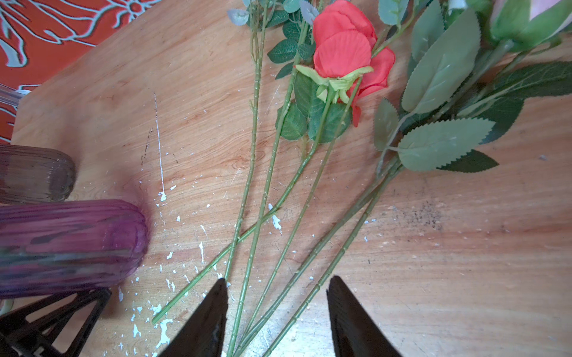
In a copy of this image mirrored top-to-bottom, is the red rose at <344, 31> to the left or right of the purple vase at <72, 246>?
right
Does the purple vase lie within pixel columns 0 to width / 2?
yes
If the gripper swept sideways toward the red rose at <344, 31>, which of its sides, left or right, would the gripper reach first, as seen from the camera?
left
